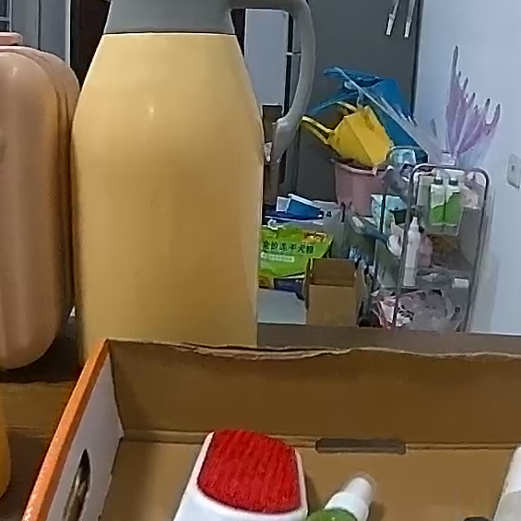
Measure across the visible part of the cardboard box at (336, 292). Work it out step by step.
True size ≈ 18.2 cm
Opposite edges: (304, 292), (361, 292)
Size in the image = 361 − 304 = 57 px
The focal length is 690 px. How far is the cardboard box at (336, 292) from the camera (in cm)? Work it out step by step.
Distance from the camera = focal length × true size / size in the image = 690 × 18.2 / 57 = 220.3 cm
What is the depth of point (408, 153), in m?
2.250
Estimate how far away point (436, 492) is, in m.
0.392
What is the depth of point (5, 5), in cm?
332.5
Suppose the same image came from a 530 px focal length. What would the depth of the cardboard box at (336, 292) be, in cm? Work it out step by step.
Distance from the camera = focal length × true size / size in the image = 530 × 18.2 / 57 = 169.2 cm
